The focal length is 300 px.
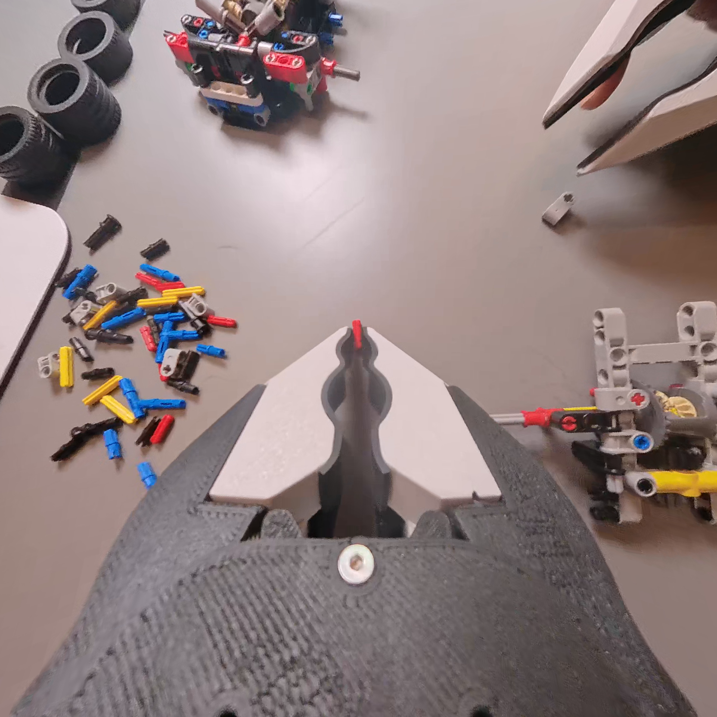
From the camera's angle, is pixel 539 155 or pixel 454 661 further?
pixel 539 155

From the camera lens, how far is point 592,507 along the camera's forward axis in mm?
125

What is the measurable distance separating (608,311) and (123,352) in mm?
240

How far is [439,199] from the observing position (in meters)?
0.17

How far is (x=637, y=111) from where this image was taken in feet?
0.53

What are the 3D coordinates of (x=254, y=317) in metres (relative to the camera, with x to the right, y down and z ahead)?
(-0.057, -0.023, 0.166)

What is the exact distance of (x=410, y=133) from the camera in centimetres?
17.5

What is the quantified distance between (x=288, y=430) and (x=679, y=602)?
173 millimetres

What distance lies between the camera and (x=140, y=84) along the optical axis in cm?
20.6

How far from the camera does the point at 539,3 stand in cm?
18.0

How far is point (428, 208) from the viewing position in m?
0.17

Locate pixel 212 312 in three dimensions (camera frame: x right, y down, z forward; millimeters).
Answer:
(-82, -26, 168)

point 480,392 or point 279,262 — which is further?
point 279,262

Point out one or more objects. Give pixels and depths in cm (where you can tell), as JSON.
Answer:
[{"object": "small red pin", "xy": [356, 331]}, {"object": "small grey connector", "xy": [558, 208], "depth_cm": 15.0}]

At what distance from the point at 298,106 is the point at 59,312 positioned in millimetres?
192

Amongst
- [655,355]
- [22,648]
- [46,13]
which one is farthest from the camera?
[46,13]

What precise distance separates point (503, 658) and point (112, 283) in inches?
8.74

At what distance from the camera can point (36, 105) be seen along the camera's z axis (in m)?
0.18
